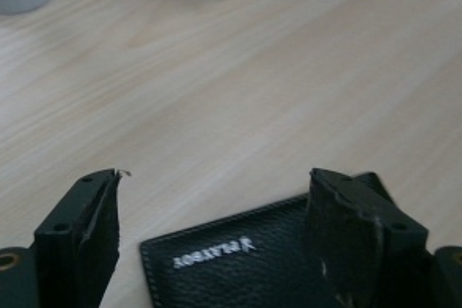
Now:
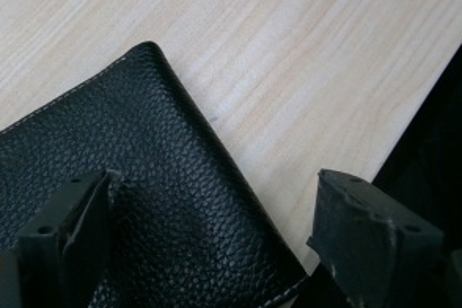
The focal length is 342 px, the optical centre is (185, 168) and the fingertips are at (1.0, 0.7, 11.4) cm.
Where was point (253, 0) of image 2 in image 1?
[433, 155]
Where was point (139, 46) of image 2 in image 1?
[364, 174]
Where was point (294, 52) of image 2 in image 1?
out of view
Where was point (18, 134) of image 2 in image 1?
[268, 219]
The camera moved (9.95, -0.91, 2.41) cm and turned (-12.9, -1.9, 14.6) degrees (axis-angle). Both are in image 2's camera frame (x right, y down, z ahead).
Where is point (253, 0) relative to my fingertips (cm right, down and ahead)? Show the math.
In image 1: (433, 155)
Lens distortion: small
With the camera's turn undone = (433, 155) rotated by (12.9, 1.9, -14.6) degrees = (443, 5)
Disparity in x = 443 - 253 = 190 px
Pixels from centre = 443 - 185 = 258 px
Depth = (focal length × move right - pixels from centre × move ahead) / disparity = (342 × 9.95 - 258 × 2.41) / 190 = (3402.9 - 621.78) / 190 = 2781.12 / 190 = 14.6 cm
Right of the camera = (x - centre x) × depth / focal length = (253 - 185) × 14.6 / 342 = 2.9 cm
Down from the camera = (y - centre y) × depth / focal length = (0 - 168) × 14.6 / 342 = -7.2 cm
From the fingertips = (right, down, depth) - fingertips = (2.9, -7.2, 14.6) - (1.0, 0.7, 11.4) = (1.9, -7.9, 3.2) cm
Between the fingers? no
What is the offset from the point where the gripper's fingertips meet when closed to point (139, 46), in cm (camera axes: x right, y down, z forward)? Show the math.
In image 1: (364, 174)
Lens distortion: small
With the camera's turn undone = (364, 174) rotated by (12.9, 1.9, -14.6) degrees = (371, 46)
Disparity in x = 371 - 139 = 232 px
Pixels from centre = 371 - 185 = 186 px
Depth = (focal length × move right - pixels from centre × move ahead) / disparity = (342 × 9.95 - 186 × 2.41) / 232 = (3402.9 - 448.26) / 232 = 2954.64 / 232 = 12.7 cm
Right of the camera = (x - centre x) × depth / focal length = (139 - 185) × 12.7 / 342 = -1.7 cm
Down from the camera = (y - centre y) × depth / focal length = (46 - 168) × 12.7 / 342 = -4.5 cm
From the fingertips = (right, down, depth) - fingertips = (-1.7, -4.5, 12.7) - (1.0, 0.7, 11.4) = (-2.7, -5.2, 1.3) cm
Between the fingers? no
